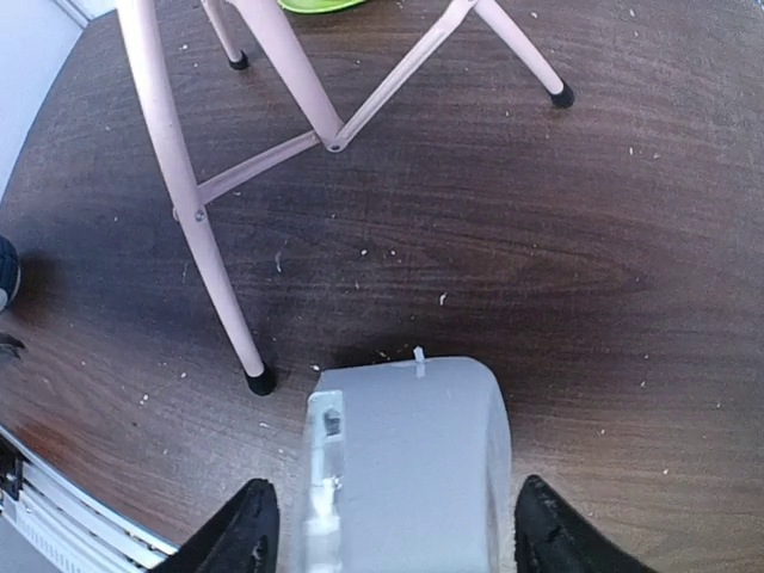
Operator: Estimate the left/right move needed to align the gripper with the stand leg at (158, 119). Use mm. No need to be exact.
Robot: left 92
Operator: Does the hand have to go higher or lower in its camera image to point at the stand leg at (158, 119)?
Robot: up
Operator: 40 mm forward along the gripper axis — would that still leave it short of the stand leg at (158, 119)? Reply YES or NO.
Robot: YES
